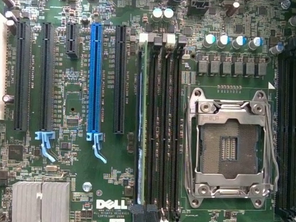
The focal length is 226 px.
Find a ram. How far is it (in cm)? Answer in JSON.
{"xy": [142, 126], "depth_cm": 18.6}
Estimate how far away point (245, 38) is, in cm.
20.0
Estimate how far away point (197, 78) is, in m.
0.198
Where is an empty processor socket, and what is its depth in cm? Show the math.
Position in the image: (231, 144)
Edge pixels: (229, 100), (229, 197)
Span in the image = 197 − 100 = 97 px
True span ≈ 8.4 cm
Depth = focal length × true span ÷ span in the image = 226 × 8.4 ÷ 97 = 19.6 cm
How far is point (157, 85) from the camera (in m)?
0.195
